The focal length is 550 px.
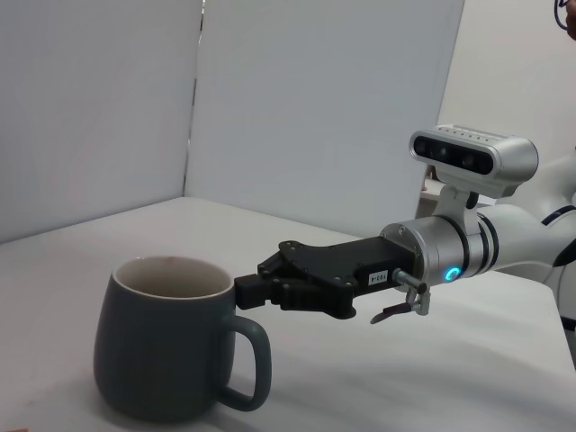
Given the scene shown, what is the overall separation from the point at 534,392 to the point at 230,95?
628 mm

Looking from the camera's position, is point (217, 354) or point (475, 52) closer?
point (217, 354)

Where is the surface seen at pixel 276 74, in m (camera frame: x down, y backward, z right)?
(-0.227, -0.864, -0.008)

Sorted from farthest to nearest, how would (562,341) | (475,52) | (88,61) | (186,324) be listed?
1. (475,52)
2. (88,61)
3. (562,341)
4. (186,324)

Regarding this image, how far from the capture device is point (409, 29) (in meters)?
0.785

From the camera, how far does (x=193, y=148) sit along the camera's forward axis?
0.940m

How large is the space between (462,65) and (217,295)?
1972mm

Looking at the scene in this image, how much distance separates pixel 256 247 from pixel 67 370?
374 millimetres

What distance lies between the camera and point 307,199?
2.910ft

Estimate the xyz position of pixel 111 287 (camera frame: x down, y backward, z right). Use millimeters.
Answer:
(44, -351, -109)

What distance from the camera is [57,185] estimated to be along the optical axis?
2.244 ft

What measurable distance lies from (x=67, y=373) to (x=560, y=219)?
39.7cm

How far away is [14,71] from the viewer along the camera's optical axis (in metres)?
0.587

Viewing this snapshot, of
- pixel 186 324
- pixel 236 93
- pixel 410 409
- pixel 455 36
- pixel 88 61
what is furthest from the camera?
pixel 236 93

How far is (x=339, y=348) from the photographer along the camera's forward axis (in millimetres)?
493

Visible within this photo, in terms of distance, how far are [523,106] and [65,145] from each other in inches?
70.95

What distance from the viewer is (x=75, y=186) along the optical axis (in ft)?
2.340

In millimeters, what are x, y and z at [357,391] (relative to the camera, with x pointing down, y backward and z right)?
(135, -427, 59)

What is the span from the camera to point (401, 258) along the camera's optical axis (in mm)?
407

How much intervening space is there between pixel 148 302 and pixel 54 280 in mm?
258

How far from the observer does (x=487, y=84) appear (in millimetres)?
2056

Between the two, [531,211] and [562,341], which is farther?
[562,341]

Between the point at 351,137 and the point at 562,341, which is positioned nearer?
the point at 562,341
